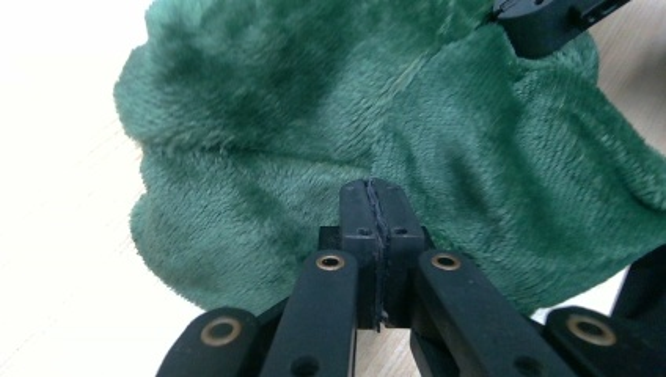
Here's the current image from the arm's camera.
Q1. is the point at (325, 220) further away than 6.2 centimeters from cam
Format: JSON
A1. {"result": true}

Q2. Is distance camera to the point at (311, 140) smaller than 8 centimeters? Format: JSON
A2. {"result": false}

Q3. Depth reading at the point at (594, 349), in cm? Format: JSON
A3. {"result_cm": 5.1}

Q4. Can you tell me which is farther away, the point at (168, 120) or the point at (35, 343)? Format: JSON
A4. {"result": "point at (35, 343)"}

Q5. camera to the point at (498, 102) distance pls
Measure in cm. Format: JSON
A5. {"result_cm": 12.0}

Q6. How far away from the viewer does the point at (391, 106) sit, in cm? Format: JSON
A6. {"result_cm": 12.4}

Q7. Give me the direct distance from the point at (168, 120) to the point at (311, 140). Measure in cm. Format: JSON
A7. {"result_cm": 3.9}

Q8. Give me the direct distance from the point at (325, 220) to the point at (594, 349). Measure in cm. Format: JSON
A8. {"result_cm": 6.0}

